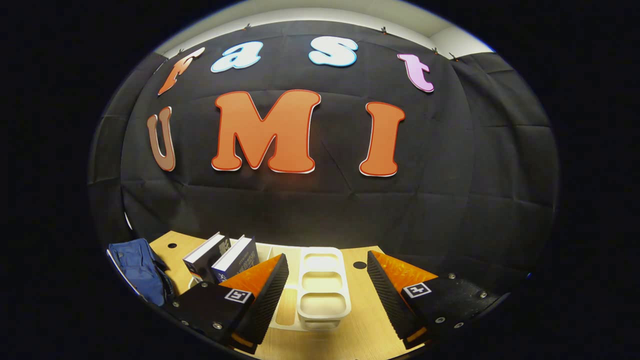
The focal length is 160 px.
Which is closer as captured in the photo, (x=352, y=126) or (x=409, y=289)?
(x=409, y=289)

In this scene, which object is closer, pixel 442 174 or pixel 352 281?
pixel 352 281

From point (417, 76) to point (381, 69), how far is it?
181 mm

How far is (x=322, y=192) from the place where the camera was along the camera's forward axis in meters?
0.528

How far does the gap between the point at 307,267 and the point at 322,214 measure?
0.862ft

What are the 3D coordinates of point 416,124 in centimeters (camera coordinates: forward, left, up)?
(47.8, -35.3, 25.0)

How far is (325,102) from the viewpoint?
1.402 feet

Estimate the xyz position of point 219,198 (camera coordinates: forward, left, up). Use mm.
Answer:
(510, 378, -59)

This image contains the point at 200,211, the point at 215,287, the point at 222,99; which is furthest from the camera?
the point at 200,211

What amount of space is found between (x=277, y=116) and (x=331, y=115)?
16.1 cm

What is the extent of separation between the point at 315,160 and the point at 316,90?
254mm

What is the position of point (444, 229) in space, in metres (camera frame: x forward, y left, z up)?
(0.608, -0.629, -0.263)

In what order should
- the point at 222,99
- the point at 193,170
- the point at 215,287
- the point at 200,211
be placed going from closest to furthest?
the point at 215,287 < the point at 222,99 < the point at 193,170 < the point at 200,211

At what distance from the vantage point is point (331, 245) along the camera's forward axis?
0.628 metres

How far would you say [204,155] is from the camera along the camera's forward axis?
444 mm

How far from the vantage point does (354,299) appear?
343 mm

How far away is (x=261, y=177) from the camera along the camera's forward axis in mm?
493

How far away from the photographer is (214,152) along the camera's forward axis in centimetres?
44.5

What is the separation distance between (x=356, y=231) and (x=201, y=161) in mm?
660

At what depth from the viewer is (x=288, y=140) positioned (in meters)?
0.452

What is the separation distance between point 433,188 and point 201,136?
3.029 ft

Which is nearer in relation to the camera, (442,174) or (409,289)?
(409,289)

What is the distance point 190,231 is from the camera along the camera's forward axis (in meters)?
0.544
